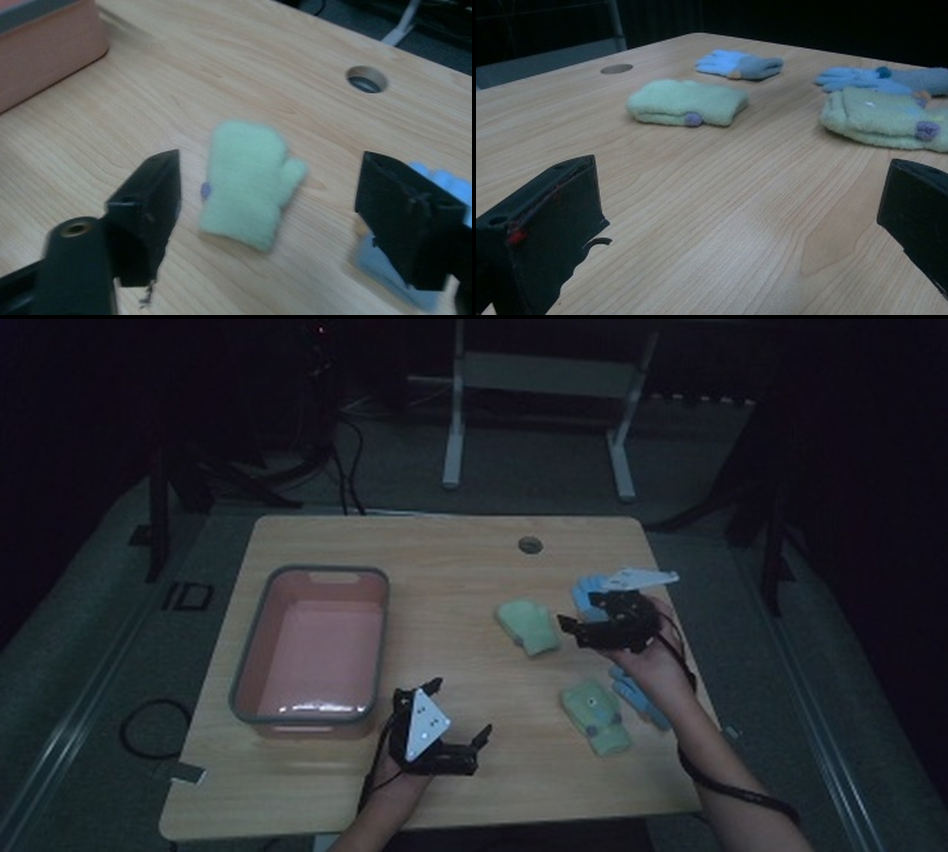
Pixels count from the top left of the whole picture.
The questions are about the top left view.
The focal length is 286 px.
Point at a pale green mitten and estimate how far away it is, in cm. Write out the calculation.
Location: (245, 179)
Opposite edges: (207, 169), (291, 198)
Size in the image = sqrt((291 - 207)**2 + (198 - 169)**2) = 89 px
Physical size ~ 7.4 cm
Depth = focal length * physical size / size in the image = 286 * 7.4 / 89 = 23.8 cm
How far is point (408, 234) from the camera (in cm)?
7.4
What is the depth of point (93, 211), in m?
0.235
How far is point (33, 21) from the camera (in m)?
0.263
